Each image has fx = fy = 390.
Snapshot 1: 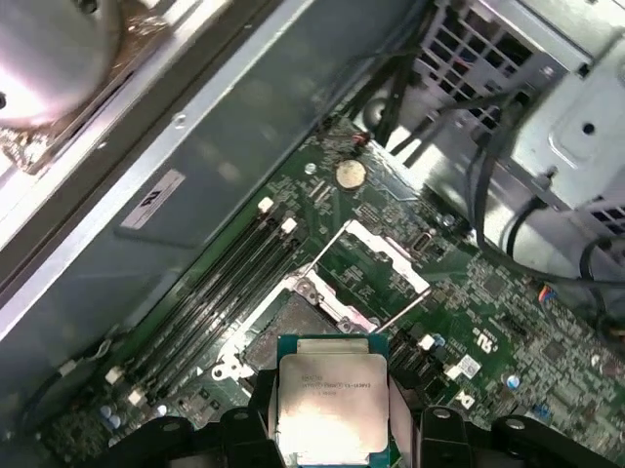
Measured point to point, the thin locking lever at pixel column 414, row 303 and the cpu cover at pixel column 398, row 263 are 2.8 cm apart.
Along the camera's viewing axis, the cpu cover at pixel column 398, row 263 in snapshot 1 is 26.2 cm out.
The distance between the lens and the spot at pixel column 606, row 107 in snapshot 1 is 18.6 cm.
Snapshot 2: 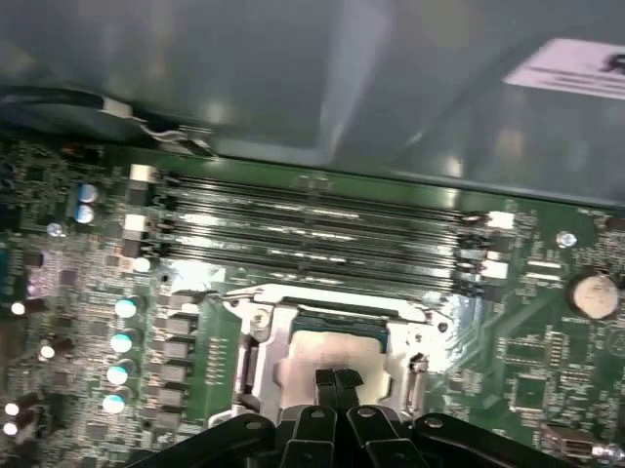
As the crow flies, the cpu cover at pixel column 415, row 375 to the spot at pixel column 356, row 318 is 3.6 cm.
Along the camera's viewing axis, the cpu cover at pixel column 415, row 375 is 16.9 cm out.
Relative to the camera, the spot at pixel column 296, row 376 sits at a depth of 16.5 cm.
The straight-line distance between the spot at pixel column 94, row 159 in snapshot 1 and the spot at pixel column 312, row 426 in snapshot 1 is 12.4 cm.
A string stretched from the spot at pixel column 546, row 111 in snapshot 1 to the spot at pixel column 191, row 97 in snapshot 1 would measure 16.6 cm.
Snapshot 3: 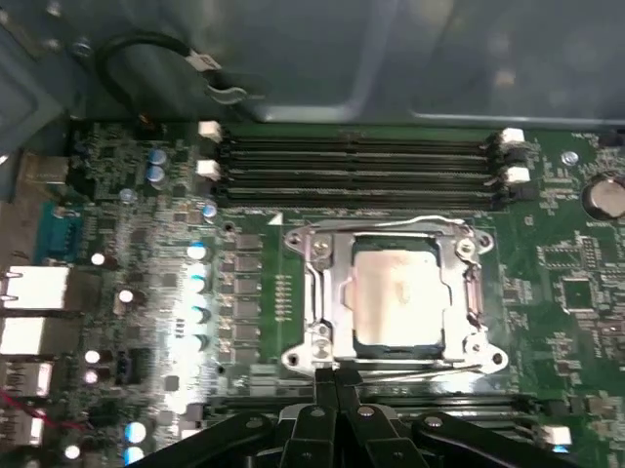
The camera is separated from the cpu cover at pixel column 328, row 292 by 17.8 cm.
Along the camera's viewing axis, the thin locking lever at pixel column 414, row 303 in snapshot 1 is 25.8 cm out.
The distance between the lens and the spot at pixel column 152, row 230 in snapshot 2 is 15.9 cm.
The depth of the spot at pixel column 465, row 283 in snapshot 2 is 17.2 cm.
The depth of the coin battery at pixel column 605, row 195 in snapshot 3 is 19.4 cm.
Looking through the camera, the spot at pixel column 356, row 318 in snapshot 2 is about 16.9 cm away.
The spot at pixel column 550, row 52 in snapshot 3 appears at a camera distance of 15.4 cm.
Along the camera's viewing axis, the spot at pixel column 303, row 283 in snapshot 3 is 18.3 cm out.
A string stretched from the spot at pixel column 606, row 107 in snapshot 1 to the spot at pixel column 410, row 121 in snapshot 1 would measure 12.5 cm.
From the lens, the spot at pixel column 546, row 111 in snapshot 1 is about 18.6 cm away.
